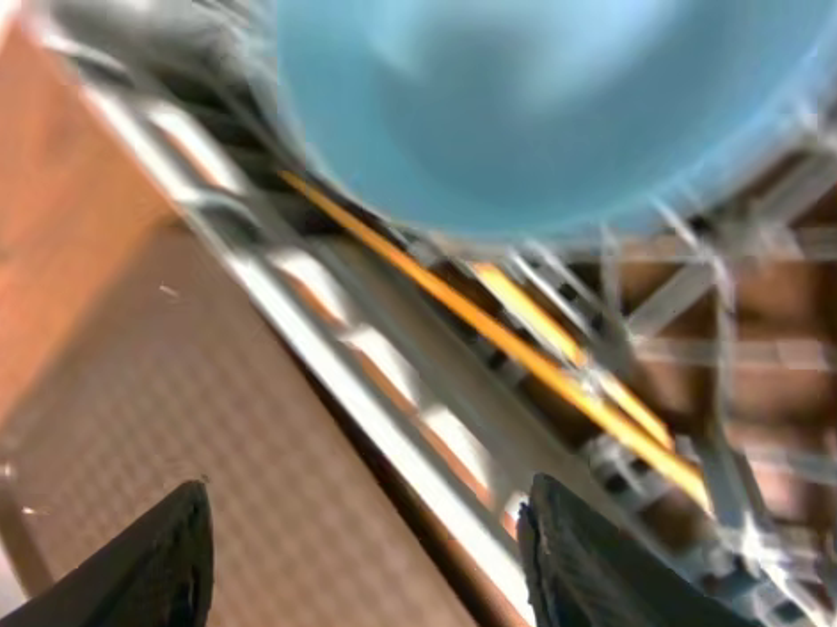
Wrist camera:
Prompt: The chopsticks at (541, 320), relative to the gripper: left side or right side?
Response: right

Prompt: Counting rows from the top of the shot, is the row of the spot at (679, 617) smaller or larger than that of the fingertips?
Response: larger

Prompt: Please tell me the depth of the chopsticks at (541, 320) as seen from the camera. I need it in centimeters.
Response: 23.0

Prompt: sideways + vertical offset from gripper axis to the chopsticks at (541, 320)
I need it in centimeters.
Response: right: 7.3 / down: 2.6

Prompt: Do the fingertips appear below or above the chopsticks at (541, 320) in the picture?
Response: below

